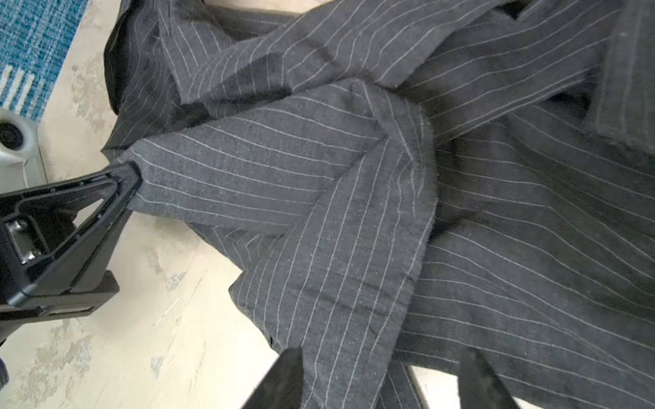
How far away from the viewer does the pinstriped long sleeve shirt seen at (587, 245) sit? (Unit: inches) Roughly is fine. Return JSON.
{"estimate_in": 7}
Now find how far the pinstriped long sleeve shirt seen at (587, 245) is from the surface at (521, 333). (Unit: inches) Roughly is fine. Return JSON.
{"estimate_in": 3}
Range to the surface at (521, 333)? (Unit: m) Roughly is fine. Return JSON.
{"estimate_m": 0.21}
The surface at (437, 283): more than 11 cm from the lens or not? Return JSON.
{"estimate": true}
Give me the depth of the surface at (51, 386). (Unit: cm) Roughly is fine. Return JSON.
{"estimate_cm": 44}
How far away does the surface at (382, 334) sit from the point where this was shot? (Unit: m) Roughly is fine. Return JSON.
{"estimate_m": 0.20}
